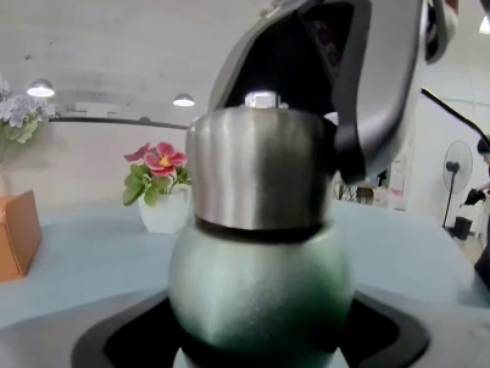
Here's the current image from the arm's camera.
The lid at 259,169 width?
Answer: About 0.059 m.
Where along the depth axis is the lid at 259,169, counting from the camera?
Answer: About 0.065 m.
